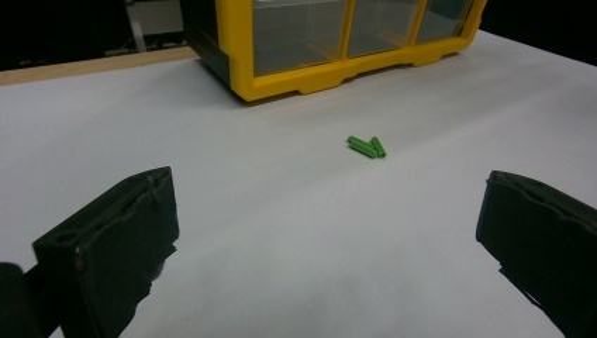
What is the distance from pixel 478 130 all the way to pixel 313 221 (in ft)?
0.714

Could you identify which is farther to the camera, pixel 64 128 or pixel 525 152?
pixel 525 152

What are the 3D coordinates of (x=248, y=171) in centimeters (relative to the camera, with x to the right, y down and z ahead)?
(-3.9, 0.1, 23.8)

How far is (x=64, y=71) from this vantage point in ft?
1.152

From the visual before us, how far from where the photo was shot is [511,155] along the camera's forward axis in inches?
11.13

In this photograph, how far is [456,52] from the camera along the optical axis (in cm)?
48.3

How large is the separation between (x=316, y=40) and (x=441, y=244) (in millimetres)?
233

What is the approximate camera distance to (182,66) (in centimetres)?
36.7

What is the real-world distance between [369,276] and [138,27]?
1.614 m

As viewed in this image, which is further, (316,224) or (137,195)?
(316,224)

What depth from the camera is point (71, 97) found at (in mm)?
297

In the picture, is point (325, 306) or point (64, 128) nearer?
point (325, 306)

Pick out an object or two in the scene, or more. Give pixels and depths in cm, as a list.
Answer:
- plugs [366, 147]: 26.5 cm

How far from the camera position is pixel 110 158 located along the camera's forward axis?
0.773 ft

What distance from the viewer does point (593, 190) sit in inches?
10.02

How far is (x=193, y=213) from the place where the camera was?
20.2 cm

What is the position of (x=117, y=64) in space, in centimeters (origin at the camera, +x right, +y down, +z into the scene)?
(-22.6, -13.2, 37.9)

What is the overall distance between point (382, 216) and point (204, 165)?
139mm
